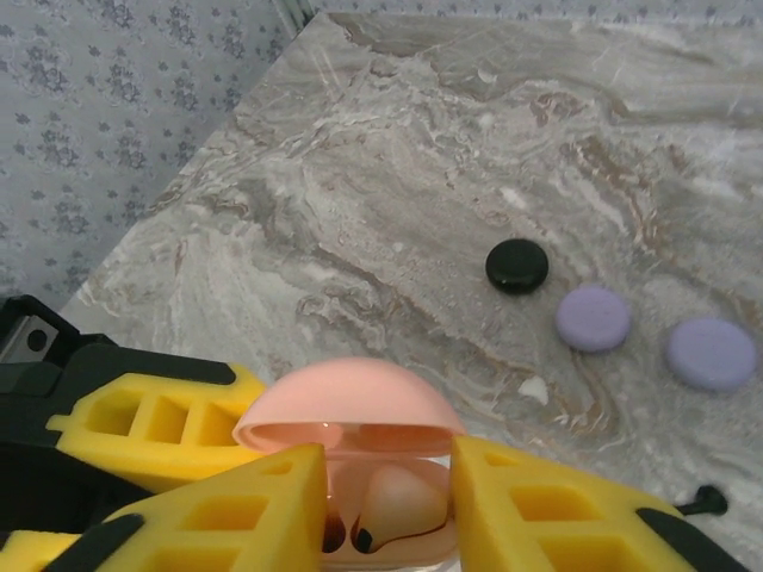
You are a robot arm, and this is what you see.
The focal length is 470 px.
(1) Sorting items by how far they are from the camera, farthest first, does the pinkish-pale earbud at [399, 495] come after the black disc?
Solution: yes
(2) Which side of the black disc, right or left in the image, would need padding to protect it from a sideways knock against the pinkish-pale earbud at [399, 495]?
Solution: left
(3) Suppose the black disc gets flicked horizontally so it leaves the picture as soon as possible. Does it go right or left?
Solution: right
(4) Would the black disc need a longer hook than the pinkish-pale earbud at [399, 495] to pull it in to the camera?
Solution: yes
